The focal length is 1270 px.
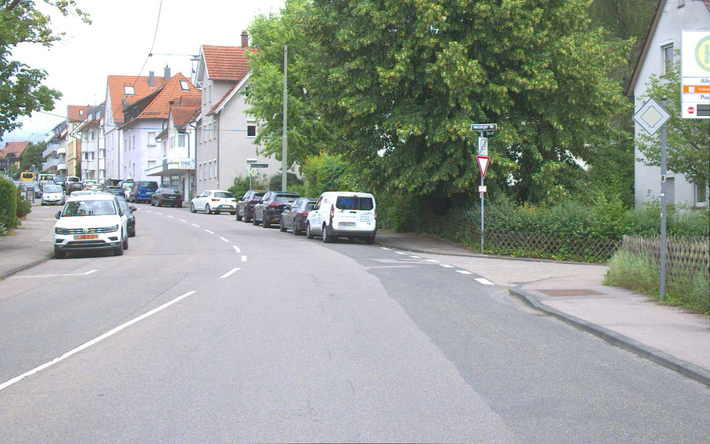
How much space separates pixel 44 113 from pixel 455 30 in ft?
44.4

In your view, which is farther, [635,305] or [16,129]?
[16,129]

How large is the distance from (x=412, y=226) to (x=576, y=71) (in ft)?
34.3

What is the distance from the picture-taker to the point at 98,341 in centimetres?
1425

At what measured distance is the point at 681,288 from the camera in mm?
18798

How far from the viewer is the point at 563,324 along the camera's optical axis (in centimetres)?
1656

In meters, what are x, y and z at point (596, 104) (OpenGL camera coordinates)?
(8.75, 4.03, -45.42)

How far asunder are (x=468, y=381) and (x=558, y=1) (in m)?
33.5

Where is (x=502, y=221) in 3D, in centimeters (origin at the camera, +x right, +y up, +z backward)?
(484, -12, -4091)

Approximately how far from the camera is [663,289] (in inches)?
770

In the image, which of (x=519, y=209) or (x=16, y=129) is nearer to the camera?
(x=16, y=129)

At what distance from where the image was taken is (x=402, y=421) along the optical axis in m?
8.69

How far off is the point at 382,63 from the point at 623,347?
1217 inches

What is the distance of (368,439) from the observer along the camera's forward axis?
7.93 metres

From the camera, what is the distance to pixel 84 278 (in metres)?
26.3

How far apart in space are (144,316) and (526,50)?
2771cm

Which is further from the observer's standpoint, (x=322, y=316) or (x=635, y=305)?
(x=635, y=305)

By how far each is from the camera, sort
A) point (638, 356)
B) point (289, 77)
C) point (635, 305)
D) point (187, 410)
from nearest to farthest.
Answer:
point (187, 410) < point (638, 356) < point (635, 305) < point (289, 77)

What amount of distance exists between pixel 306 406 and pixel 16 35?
1020 inches

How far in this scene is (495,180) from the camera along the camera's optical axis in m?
40.8

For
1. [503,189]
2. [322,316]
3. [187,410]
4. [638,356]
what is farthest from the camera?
[503,189]

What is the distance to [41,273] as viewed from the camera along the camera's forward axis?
28.4 metres

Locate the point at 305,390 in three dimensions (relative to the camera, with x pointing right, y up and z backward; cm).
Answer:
(-38, -137, -1007)
